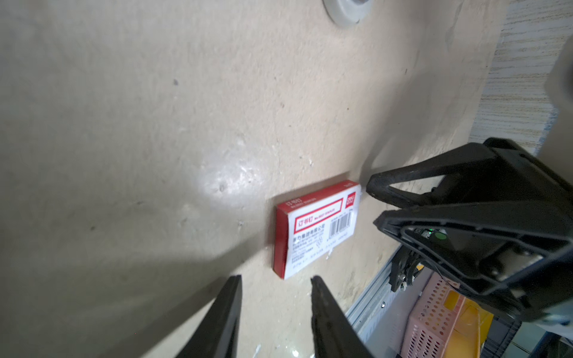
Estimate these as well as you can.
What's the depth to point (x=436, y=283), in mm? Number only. 600
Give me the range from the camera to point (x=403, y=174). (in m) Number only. 0.147
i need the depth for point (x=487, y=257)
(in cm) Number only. 12.1
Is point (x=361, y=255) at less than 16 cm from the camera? no
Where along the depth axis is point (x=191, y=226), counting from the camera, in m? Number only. 0.079
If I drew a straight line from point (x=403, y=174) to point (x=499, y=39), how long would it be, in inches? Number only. 20.8
